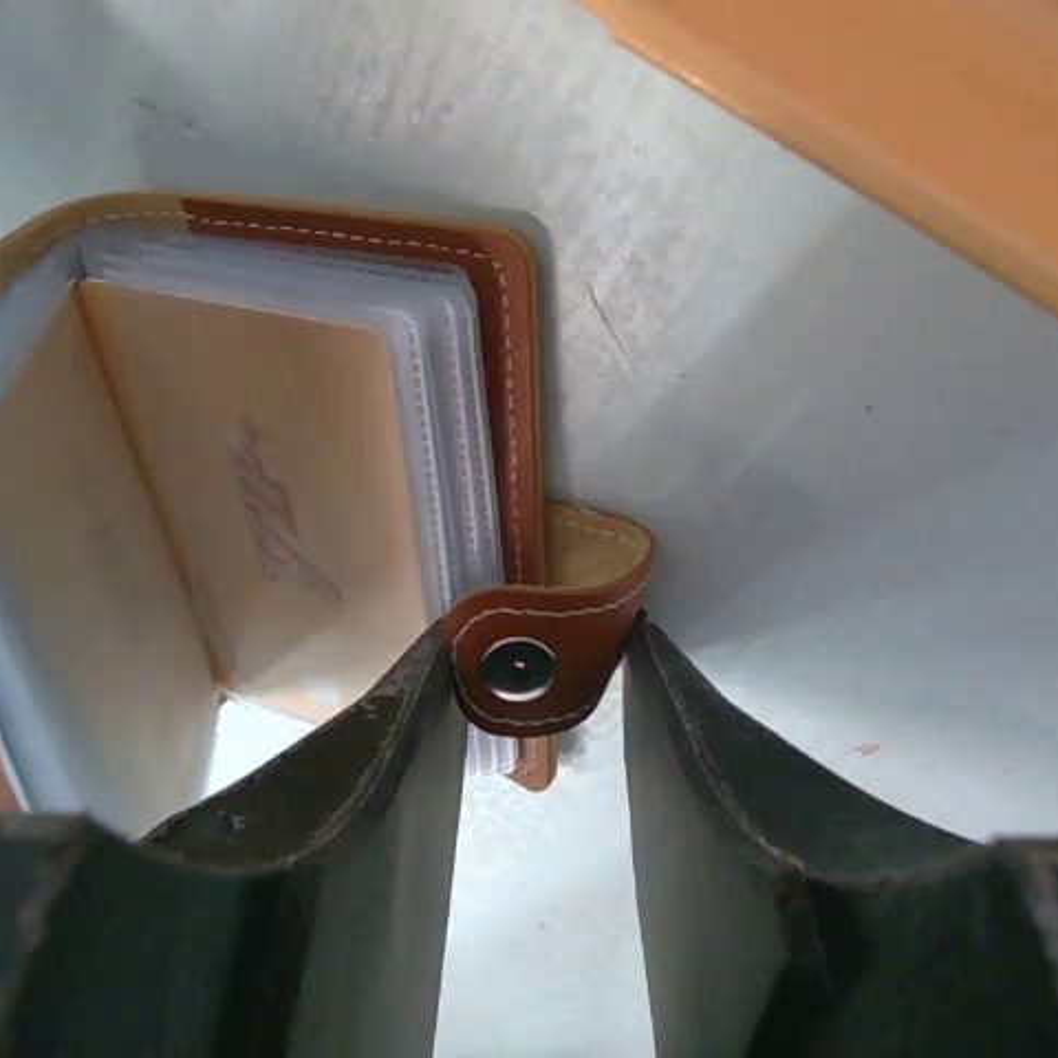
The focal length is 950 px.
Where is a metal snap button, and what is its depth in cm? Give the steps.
Pixel: (514, 662)
Edge pixels: (481, 670), (554, 670)
Span in pixels = 554 - 481 = 73 px
Actual span ≈ 1.0 cm
Distance = focal length · actual span / span in pixels = 950 · 1.0 / 73 = 13.0 cm
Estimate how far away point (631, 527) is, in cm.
13.9
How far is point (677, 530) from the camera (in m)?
0.137
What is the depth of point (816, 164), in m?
0.059
